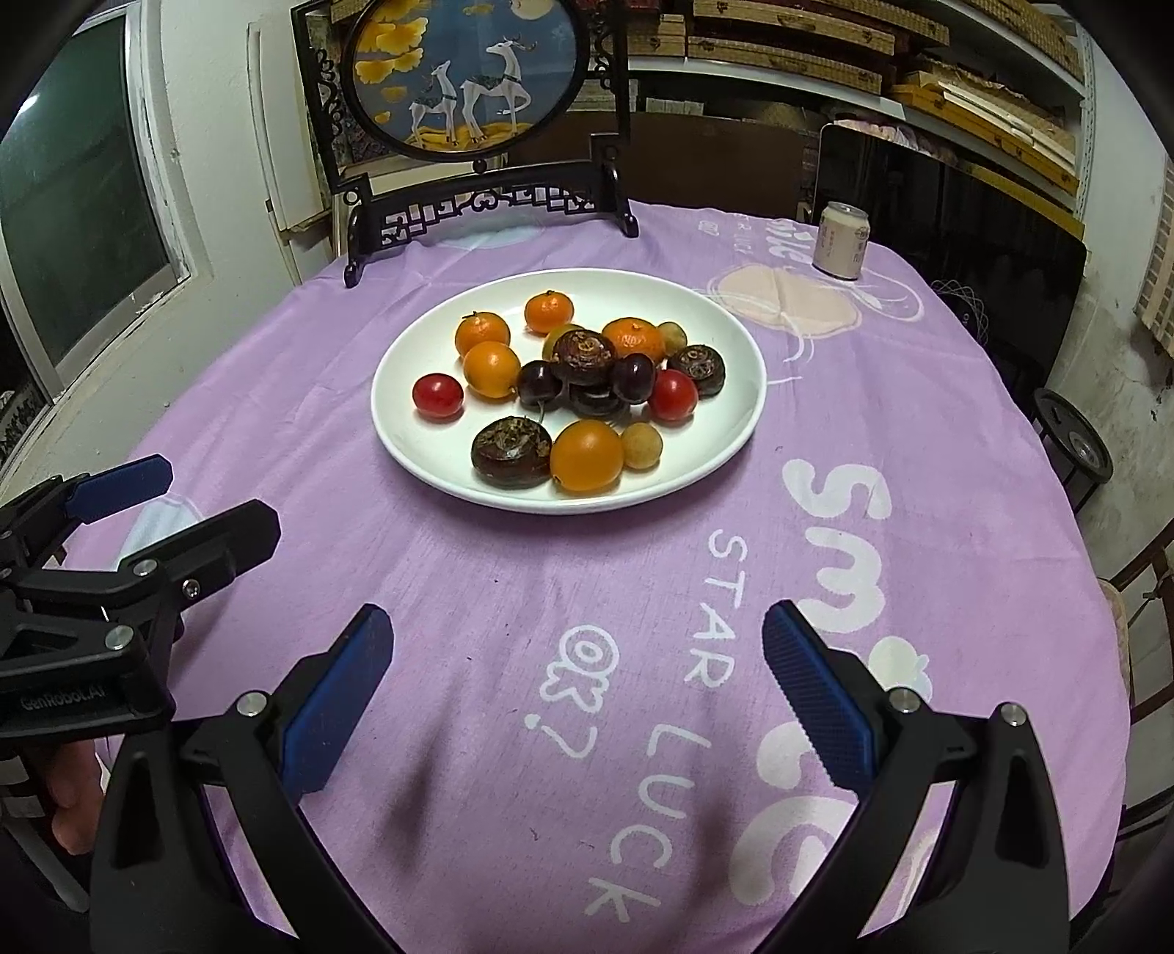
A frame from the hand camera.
Question: For a 6 cm opening, is the dark chestnut seen at [585, 356] narrow enough? Return a boolean.
Answer: true

Question: Say the depth of the white plate.
Answer: The white plate appears at a camera distance of 25.6 cm.

Question: What's the z-distance of the dark fruit seen at [511, 452] from the camera?
Answer: The dark fruit seen at [511, 452] lies at roughly 22.9 cm from the camera.

